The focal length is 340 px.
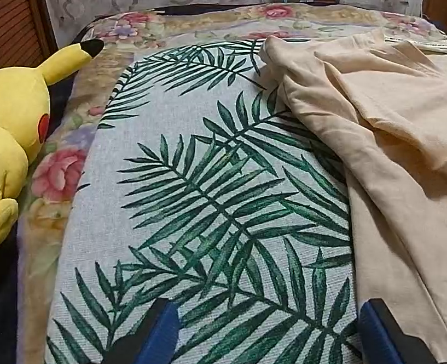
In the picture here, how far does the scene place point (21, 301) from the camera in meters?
0.37

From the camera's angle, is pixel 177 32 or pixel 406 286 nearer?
pixel 406 286

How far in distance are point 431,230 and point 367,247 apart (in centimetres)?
3.2

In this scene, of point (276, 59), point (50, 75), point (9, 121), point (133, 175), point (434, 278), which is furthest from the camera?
point (50, 75)

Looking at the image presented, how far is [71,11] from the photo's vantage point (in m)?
1.69

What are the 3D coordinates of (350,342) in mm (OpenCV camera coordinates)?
(45, 58, 106)

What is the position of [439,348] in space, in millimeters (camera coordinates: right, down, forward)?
(76, 59, 91)

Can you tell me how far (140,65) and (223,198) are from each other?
0.18m

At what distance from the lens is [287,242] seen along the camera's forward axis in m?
0.14

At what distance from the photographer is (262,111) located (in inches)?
8.38

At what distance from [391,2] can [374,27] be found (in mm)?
1006

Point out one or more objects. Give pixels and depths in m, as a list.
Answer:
- pale peach T-shirt (438, 161): 0.144 m
- palm-leaf cloth (219, 206): 0.159 m
- floral quilt (274, 19): 1.119 m

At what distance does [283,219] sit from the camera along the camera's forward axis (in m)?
0.15

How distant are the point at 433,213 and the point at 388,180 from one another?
0.03 meters

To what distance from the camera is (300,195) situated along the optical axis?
0.524 feet

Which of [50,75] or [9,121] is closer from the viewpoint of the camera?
[9,121]

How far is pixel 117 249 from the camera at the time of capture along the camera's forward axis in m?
0.15

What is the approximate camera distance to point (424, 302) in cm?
10.6
